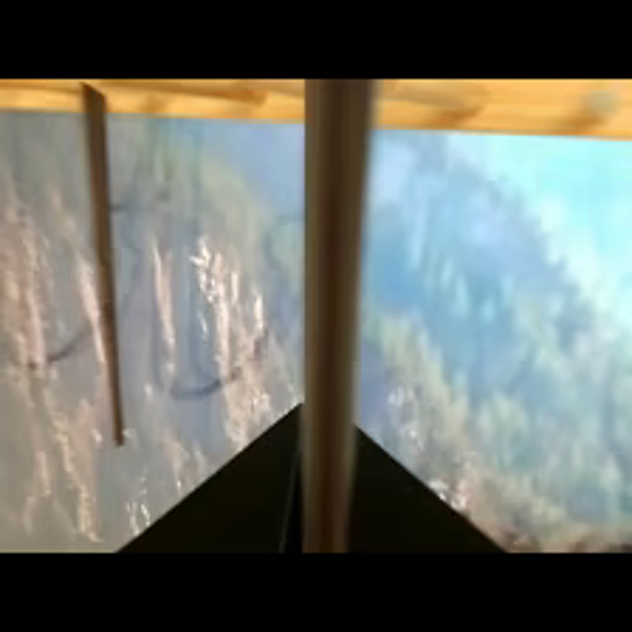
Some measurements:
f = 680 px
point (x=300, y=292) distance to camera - 291 millimetres
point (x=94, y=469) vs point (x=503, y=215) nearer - point (x=503, y=215)
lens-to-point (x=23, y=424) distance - 381 millimetres
